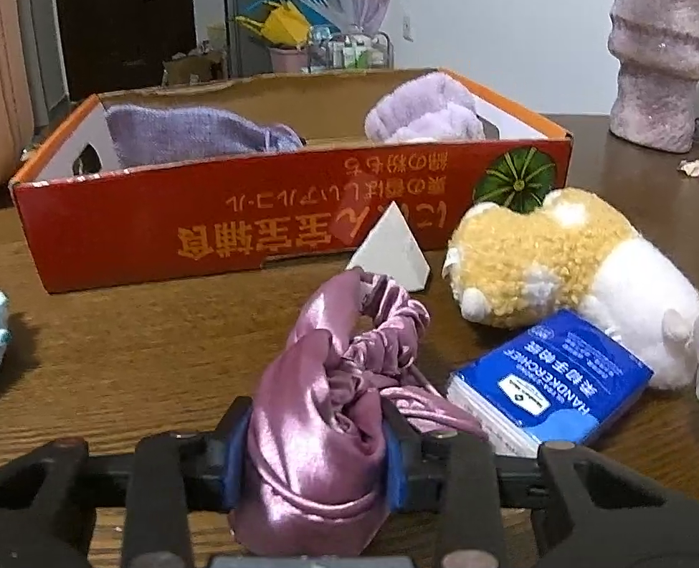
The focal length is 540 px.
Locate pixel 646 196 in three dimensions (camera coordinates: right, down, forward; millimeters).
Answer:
(261, -75, 415)

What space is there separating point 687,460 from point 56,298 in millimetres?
333

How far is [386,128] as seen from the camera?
354mm

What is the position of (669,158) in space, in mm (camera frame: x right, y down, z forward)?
(361, -138, 514)

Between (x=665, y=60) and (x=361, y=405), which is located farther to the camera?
(x=665, y=60)

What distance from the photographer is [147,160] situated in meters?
0.343

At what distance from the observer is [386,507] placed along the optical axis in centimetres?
11.7

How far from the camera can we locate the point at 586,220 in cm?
24.1

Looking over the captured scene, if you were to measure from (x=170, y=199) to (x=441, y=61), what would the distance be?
1.498 meters

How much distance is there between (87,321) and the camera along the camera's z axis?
0.262 meters

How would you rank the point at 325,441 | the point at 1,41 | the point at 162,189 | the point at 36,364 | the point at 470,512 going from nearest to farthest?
the point at 470,512 < the point at 325,441 < the point at 36,364 < the point at 162,189 < the point at 1,41

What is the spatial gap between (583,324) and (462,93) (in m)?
0.185

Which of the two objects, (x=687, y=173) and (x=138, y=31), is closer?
(x=687, y=173)

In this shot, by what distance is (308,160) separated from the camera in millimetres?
273

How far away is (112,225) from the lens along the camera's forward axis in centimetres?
26.7

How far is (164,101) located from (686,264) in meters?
0.447

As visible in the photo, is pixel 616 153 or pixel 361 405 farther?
pixel 616 153

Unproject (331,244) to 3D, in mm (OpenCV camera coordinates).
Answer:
(-10, -22, 307)

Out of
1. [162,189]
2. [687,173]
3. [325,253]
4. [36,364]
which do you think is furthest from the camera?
[687,173]

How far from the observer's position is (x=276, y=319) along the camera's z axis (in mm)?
267

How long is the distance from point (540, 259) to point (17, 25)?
0.509 m

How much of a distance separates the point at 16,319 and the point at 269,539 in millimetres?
233

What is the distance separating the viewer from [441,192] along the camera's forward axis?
0.302 metres
